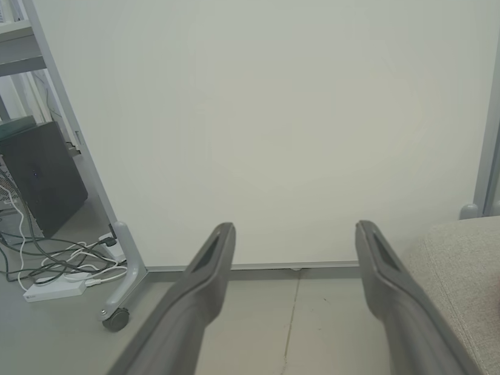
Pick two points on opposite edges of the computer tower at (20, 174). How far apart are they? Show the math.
True size ≈ 45.9 cm
Endpoints: (4, 138), (48, 237)
Apparent size = √((48 - 4)² + (237 - 138)²) = 108 px
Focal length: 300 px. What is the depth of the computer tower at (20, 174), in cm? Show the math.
Depth = focal length × true size / apparent size = 300 × 45.9 / 108 = 127.5 cm
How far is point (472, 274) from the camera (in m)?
0.36
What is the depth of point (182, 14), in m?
0.61
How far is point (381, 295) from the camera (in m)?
0.08
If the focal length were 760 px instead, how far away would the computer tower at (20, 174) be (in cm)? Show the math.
Depth = focal length × true size / apparent size = 760 × 45.9 / 108 = 323.0 cm
